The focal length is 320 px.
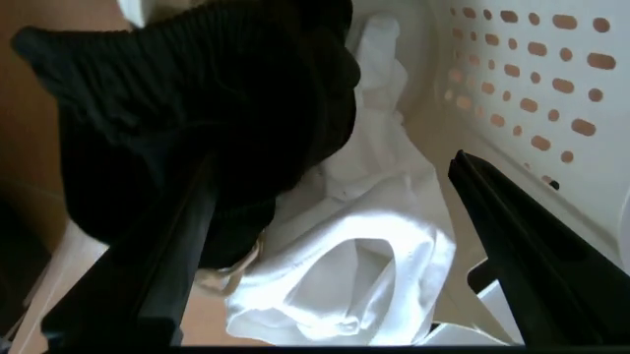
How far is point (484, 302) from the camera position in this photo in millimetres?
350

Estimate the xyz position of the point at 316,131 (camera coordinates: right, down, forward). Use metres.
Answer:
(0.002, -0.025, 0.176)

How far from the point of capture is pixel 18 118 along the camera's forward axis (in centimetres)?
46.6

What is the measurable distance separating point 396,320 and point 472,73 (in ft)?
1.14

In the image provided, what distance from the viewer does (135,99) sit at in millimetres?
184

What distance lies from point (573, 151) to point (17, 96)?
2.344 ft

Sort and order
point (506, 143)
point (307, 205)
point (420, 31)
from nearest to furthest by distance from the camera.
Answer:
point (307, 205)
point (506, 143)
point (420, 31)

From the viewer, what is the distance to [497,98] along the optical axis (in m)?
0.42

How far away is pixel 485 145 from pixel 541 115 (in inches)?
3.09

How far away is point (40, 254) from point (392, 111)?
682mm

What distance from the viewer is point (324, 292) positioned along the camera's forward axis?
32.7 cm

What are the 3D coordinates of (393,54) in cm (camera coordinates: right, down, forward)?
(12.5, -19.0, 49.9)

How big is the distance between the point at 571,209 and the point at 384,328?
0.777 feet

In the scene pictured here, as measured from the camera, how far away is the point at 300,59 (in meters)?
0.16

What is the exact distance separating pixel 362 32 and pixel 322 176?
0.848ft

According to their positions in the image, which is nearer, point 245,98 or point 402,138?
point 245,98

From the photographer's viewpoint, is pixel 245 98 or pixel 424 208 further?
pixel 424 208

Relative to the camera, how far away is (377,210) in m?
0.27

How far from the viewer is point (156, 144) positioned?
192 mm

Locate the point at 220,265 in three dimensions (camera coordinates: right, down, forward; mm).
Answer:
(-69, 67, 242)

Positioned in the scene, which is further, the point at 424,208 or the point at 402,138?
the point at 402,138

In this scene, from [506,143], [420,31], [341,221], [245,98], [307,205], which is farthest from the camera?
[420,31]

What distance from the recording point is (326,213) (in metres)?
0.30
